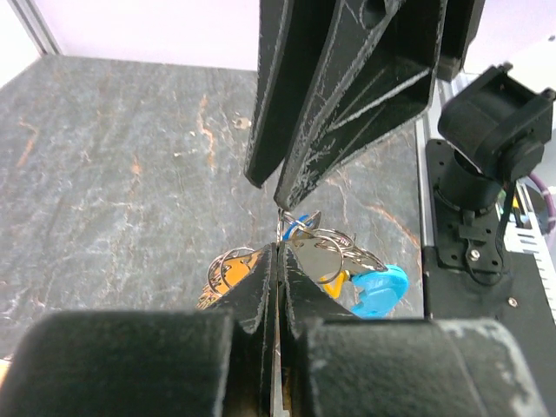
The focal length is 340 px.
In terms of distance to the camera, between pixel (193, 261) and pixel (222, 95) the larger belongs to pixel (222, 95).
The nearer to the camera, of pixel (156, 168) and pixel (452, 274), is pixel (452, 274).
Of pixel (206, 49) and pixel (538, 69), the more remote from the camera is pixel (206, 49).
